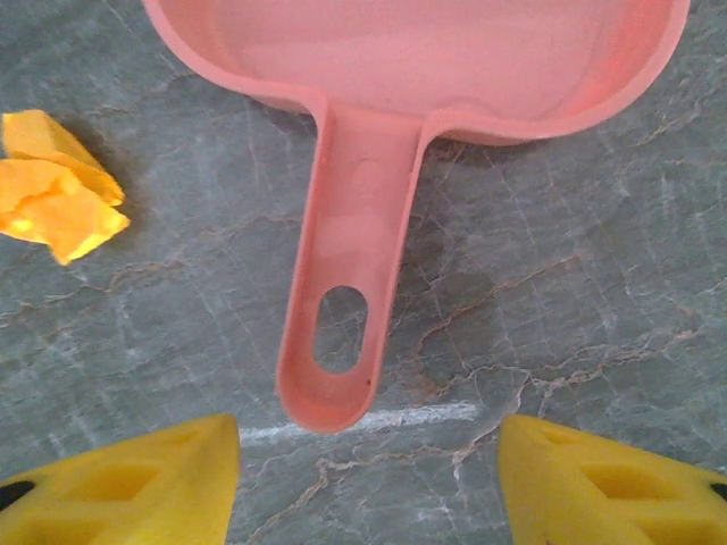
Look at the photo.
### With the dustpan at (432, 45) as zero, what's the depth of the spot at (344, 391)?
around -1.0 in

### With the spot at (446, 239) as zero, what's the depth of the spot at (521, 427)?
around -2.5 in

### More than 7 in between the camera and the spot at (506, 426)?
no

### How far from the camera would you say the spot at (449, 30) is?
around 5.3 in

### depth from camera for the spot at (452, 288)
around 5.8 in

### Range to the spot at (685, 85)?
around 5.2 in

